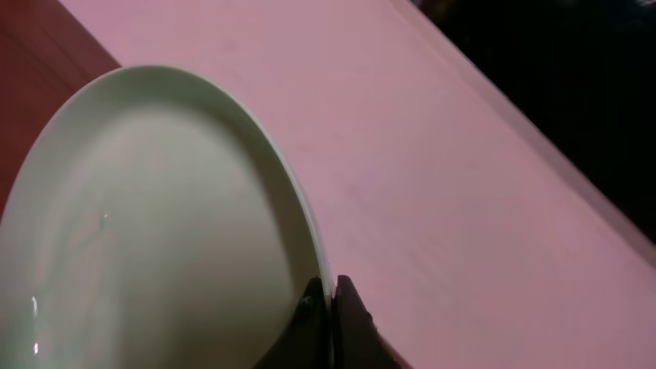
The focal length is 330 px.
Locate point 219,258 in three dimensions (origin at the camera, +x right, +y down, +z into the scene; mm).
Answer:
(-41, 29, 128)

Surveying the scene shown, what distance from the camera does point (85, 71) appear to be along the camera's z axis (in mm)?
519

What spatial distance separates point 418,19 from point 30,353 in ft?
1.51

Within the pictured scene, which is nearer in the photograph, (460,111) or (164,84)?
(164,84)

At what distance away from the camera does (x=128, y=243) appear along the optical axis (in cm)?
14.5

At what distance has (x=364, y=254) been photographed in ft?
1.67

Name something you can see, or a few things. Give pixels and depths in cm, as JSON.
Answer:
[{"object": "plate", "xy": [154, 236], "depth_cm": 14.0}]

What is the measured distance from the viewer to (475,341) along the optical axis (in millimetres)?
486

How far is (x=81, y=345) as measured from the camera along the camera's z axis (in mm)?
150

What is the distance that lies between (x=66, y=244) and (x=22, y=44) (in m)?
0.50

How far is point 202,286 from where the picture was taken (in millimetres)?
130

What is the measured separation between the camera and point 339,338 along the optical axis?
6.4 cm

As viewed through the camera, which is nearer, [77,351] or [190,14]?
[77,351]

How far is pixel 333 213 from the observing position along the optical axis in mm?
508

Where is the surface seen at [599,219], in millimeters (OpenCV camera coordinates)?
(333, 45, 400)

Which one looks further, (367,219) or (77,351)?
(367,219)

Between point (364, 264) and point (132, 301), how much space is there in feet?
1.32

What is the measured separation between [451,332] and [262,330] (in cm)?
46.4
